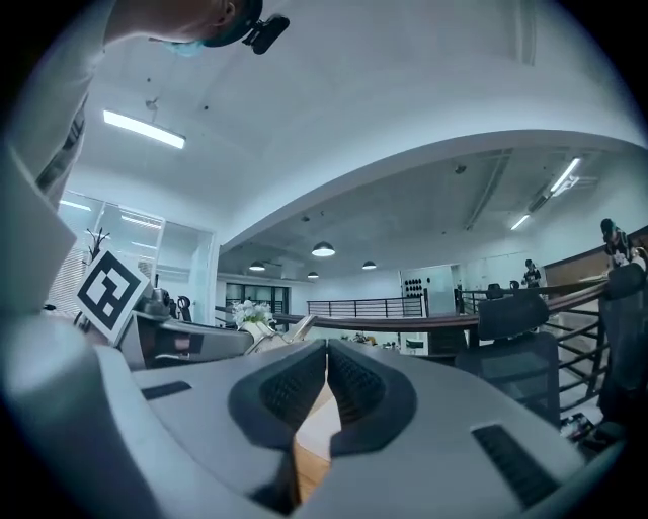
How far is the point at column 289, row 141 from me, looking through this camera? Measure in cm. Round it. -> 186 centimetres
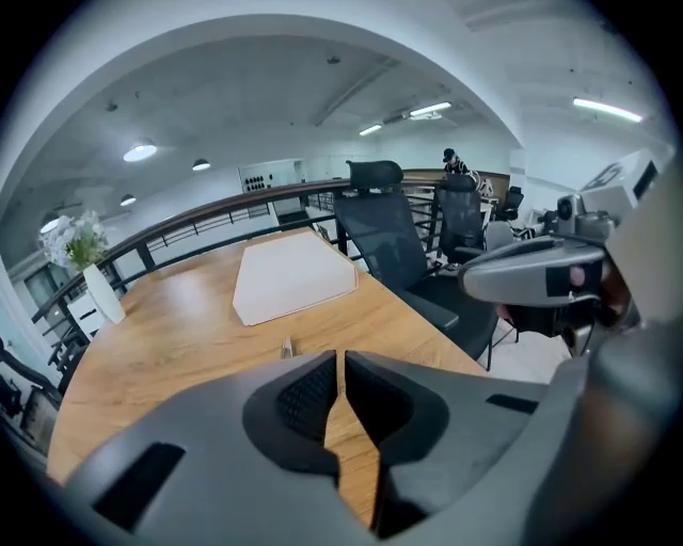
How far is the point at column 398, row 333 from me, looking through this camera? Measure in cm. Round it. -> 25 centimetres
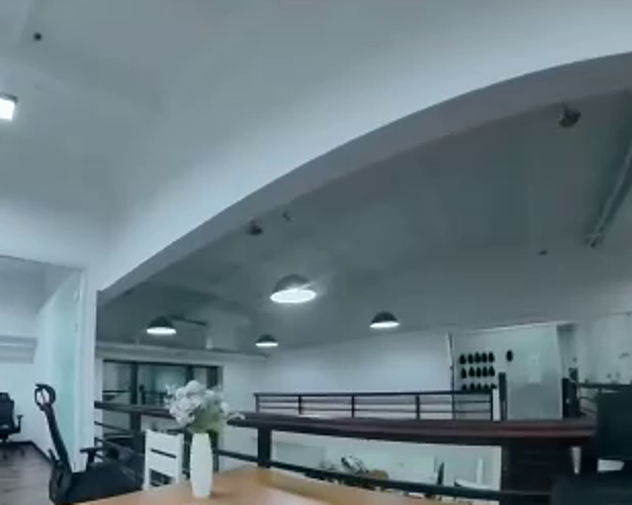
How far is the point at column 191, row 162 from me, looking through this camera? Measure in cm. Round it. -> 217 centimetres
